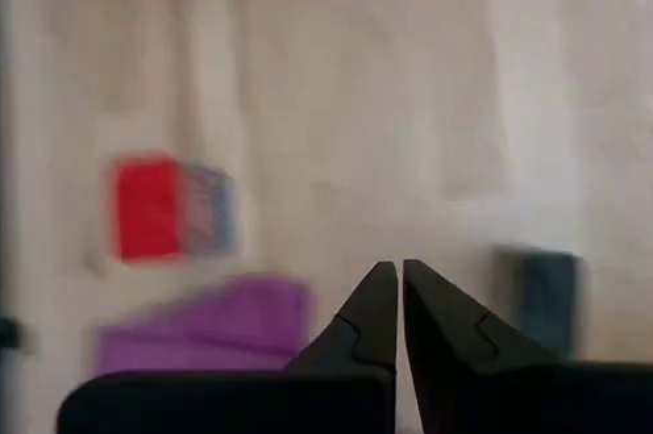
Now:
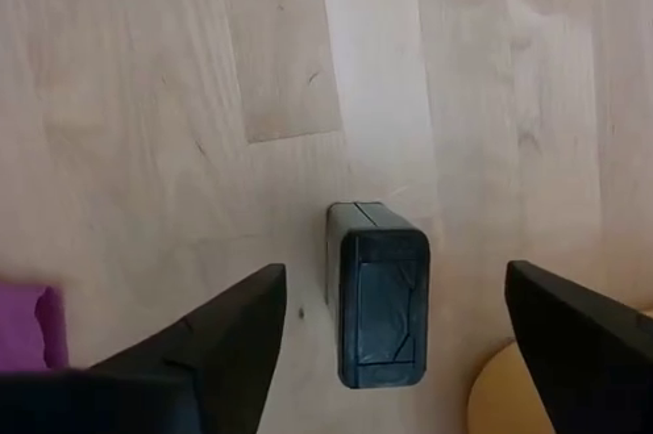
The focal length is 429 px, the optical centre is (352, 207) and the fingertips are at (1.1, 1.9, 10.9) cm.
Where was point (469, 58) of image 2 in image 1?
[615, 141]
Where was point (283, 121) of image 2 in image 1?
[468, 188]
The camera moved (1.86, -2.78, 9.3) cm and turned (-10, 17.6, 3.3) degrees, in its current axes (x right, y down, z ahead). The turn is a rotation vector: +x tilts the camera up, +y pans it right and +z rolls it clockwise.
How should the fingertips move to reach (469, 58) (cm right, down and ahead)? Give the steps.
Same point in image 1: (615, 141)
Lens distortion: small, but the shift is too small to rely on once the turn is undone
Depth by eye ~ 21.7 cm
Right of the camera = (x - centre x) * depth / focal length = (469 - 352) * 21.7 / 429 = 5.9 cm
Down from the camera = (y - centre y) * depth / focal length = (58 - 207) * 21.7 / 429 = -7.5 cm
From the fingertips = (right, down, depth) - fingertips = (5.9, -7.5, 21.7) - (1.1, 1.9, 10.9) = (4.8, -9.4, 10.8) cm
Between the fingers? no
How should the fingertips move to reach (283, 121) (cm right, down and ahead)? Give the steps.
Same point in image 1: (468, 188)
Lens distortion: small
With the camera's turn undone = (468, 188) rotated by (10, -17.6, -3.3) degrees = (331, 110)
Disparity in x = 331 - 283 = 48 px
Pixels from centre = 331 - 352 = -21 px
Depth = (focal length * move right - pixels from centre * move ahead) / disparity = (429 * 1.86 - (-21) * 9.3) / 48 = (797.94 - (-195.3)) / 48 = 993.24 / 48 = 20.7 cm
Right of the camera = (x - centre x) * depth / focal length = (283 - 352) * 20.7 / 429 = -3.3 cm
Down from the camera = (y - centre y) * depth / focal length = (121 - 207) * 20.7 / 429 = -4.1 cm
From the fingertips = (right, down, depth) - fingertips = (-3.3, -4.1, 20.7) - (1.1, 1.9, 10.9) = (-4.4, -6.0, 9.8) cm
Between the fingers? no
